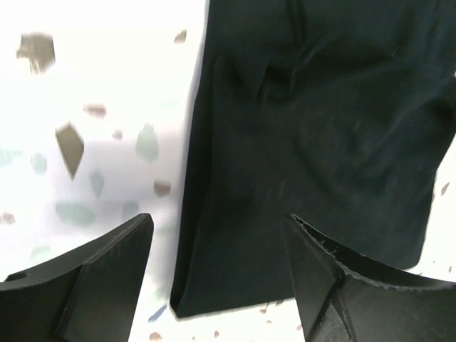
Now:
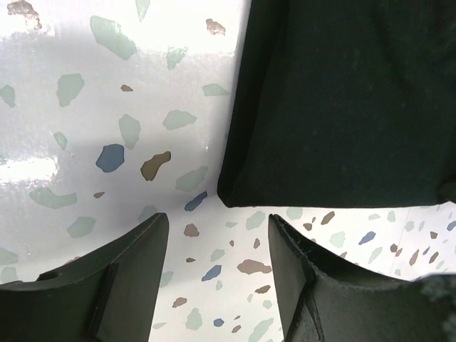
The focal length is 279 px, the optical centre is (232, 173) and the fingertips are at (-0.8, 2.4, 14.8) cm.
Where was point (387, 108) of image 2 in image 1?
[318, 215]
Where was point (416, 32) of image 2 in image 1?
[335, 155]
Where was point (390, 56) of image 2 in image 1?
[315, 175]
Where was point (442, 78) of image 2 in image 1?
[365, 181]
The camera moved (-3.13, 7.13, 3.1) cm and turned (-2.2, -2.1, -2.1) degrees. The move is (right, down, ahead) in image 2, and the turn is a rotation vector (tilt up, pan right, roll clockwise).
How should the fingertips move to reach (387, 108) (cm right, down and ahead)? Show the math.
In image 1: (318, 215)
Lens distortion: small
Corrected for the turn = (318, 215) rotated by (2.2, 2.1, 2.1) degrees = (327, 208)
Parallax in y = 208 - 108 = 100 px
Pixels from centre = 208 - 173 = 35 px
Depth = (focal length * move down - pixels from centre * move ahead) / parallax = (279 * 7.13 - 35 * 3.1) / 100 = (1989.27 - 108.5) / 100 = 1880.77 / 100 = 18.8 cm
Right of the camera ≈ 10.6 cm
Down from the camera ≈ -4.4 cm
From the fingertips = (right, down, depth) - fingertips = (10.6, -4.4, 18.8) - (-0.8, 2.4, 14.8) = (11.4, -6.8, 4.0) cm
Would closing now pinch that exact spot? no
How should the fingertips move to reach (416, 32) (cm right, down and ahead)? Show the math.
In image 1: (335, 155)
Lens distortion: small
Corrected for the turn = (335, 155) rotated by (2.2, 2.1, 2.1) degrees = (348, 148)
Parallax in y = 148 - 32 = 116 px
Pixels from centre = 148 - 173 = -25 px
Depth = (focal length * move down - pixels from centre * move ahead) / parallax = (279 * 7.13 - (-25) * 3.1) / 116 = (1989.27 - (-77.5)) / 116 = 2066.77 / 116 = 17.8 cm
Right of the camera ≈ 11.9 cm
Down from the camera ≈ -9.1 cm
From the fingertips = (right, down, depth) - fingertips = (11.9, -9.1, 17.8) - (-0.8, 2.4, 14.8) = (12.7, -11.5, 3.0) cm
Would closing now pinch that exact spot? no
